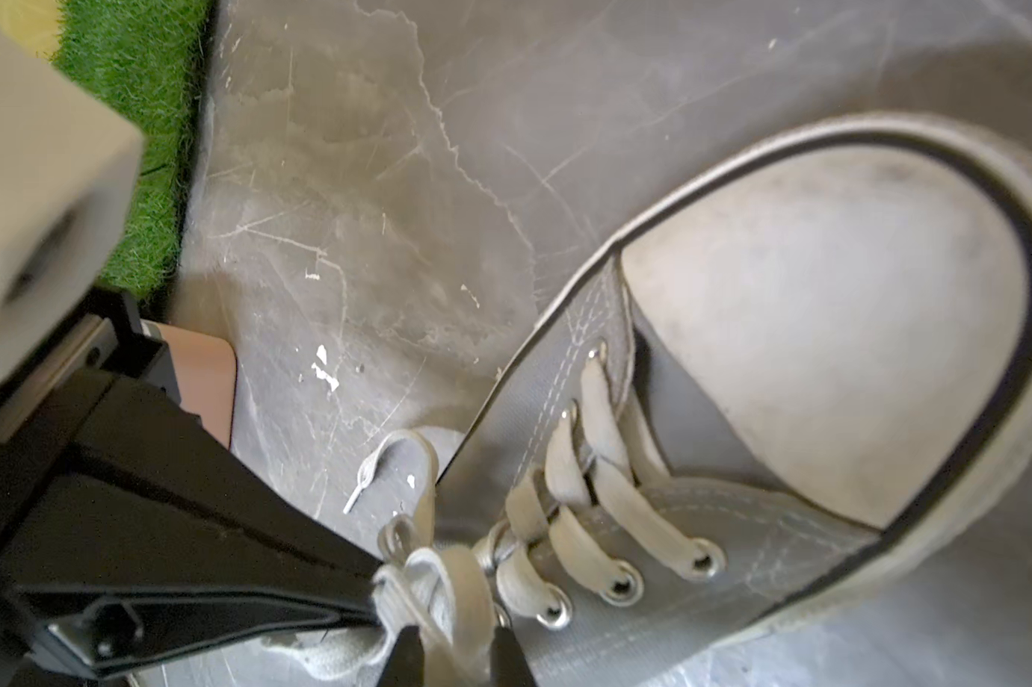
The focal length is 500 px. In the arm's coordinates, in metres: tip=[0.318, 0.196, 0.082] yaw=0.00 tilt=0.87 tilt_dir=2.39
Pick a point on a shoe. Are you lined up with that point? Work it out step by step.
Shoe: pixel (781, 392)
Going straight down, the gripper lands at: (524, 611)
Error right in the picture: about 0.050 m
Error up in the picture: about 0.046 m
Picture right, in the arm's axes = (cos(yaw), sin(yaw)) = (cos(0.00), sin(0.00)) = (1.000, 0.000)
Picture up, in the arm's axes = (-sin(yaw), cos(yaw)) = (0.000, 1.000)
Move = error right * picture right + error up * picture up = 0.050 * (1.000, 0.000) + 0.046 * (0.000, 1.000) = (0.050, 0.046) m
Target = tip + move = (0.318, 0.196) + (0.050, 0.046) = (0.368, 0.242) m
Length of the move = sqrt(0.050^2 + 0.046^2) = 0.068 m
Lined up (within 0.02 m)? 0.068 >= 0.02, so no
